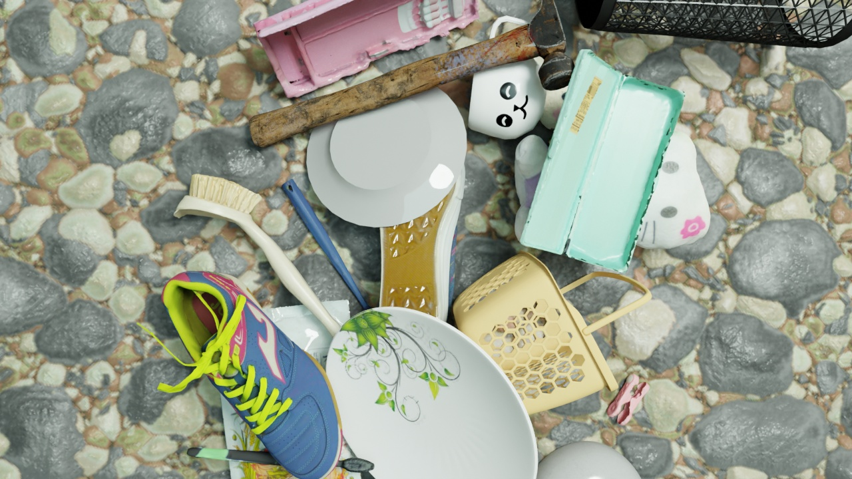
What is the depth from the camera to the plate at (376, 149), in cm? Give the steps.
Edges: (312, 187), (466, 136)
Actual size parallel to the image plane ≈ 16.8 cm
Size in the image = √((466 − 312)² + (187 − 136)²) = 162 px
Focal length ≈ 610 px
Depth = focal length × actual size ÷ size in the image = 610 × 16.8 ÷ 162 = 63.3 cm
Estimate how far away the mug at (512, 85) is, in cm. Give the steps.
Edges: (517, 18), (503, 139)
Actual size parallel to the image plane ≈ 12.7 cm
Size in the image = √((517 − 503)² + (139 − 18)²) = 122 px
Depth = focal length × actual size ÷ size in the image = 610 × 12.7 ÷ 122 = 63.5 cm
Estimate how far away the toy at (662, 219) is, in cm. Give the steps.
Edges: (517, 195), (703, 188)
Actual size parallel to the image plane ≈ 20.0 cm
Size in the image = √((703 − 517)² + (195 − 188)²) = 186 px
Depth = focal length × actual size ÷ size in the image = 610 × 20.0 ÷ 186 = 65.6 cm
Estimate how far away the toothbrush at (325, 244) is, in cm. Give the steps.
Edges: (286, 181), (366, 309)
Actual size parallel to the image plane ≈ 16.3 cm
Size in the image = √((366 − 286)² + (309 − 181)²) = 151 px
Depth = focal length × actual size ÷ size in the image = 610 × 16.3 ÷ 151 = 65.8 cm
